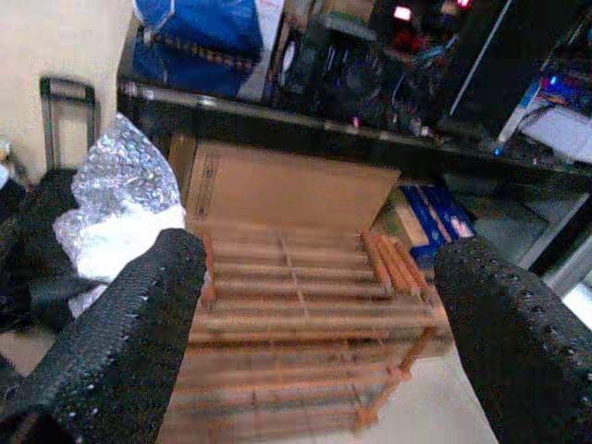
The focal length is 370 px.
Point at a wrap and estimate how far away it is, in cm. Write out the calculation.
Pixel: (121, 208)
Endpoints: (57, 240), (165, 160)
Apparent span = √((165 − 57)² + (240 − 160)²) = 134 px
True span ≈ 9.5 cm
Depth = focal length × true span ÷ apparent span = 370 × 9.5 ÷ 134 = 26.2 cm
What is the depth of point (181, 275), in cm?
8.0
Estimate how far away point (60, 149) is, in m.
1.203
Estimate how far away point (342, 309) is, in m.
0.615
